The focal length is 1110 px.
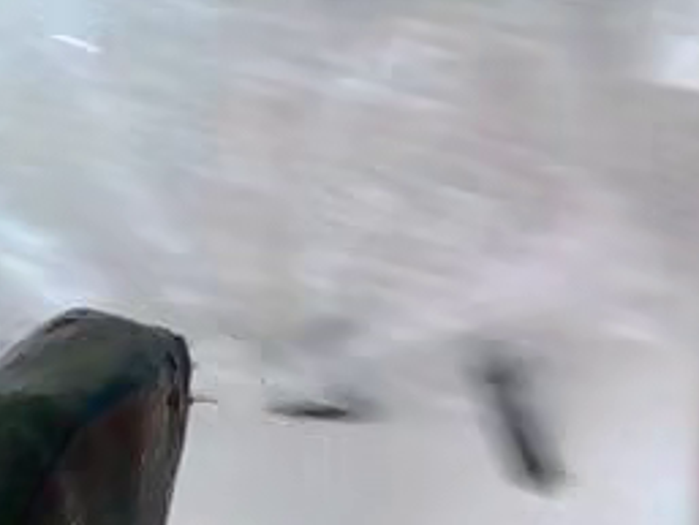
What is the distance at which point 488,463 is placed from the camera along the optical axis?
48.3cm

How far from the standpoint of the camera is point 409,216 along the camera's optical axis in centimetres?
41.0

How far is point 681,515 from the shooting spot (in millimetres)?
484

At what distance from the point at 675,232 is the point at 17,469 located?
0.350m

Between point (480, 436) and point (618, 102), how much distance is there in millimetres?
172

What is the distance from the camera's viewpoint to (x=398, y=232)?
0.415m

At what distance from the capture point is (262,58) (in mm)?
387

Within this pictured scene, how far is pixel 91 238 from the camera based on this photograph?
0.452 metres

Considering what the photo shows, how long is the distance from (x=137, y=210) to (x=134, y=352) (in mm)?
354

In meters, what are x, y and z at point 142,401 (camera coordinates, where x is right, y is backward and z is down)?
(-0.016, -0.089, 0.011)

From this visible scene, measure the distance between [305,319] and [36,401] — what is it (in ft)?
1.220

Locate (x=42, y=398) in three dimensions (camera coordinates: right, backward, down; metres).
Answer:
(-0.021, -0.078, 0.009)

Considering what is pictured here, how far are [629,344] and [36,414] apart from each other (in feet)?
1.229

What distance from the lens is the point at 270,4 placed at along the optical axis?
37.6 centimetres

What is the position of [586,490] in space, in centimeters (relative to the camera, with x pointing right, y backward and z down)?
(10.6, -48.4, 10.3)

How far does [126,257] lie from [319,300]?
79 millimetres

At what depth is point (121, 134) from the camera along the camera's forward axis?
421 millimetres

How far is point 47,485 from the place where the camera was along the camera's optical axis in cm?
7.1
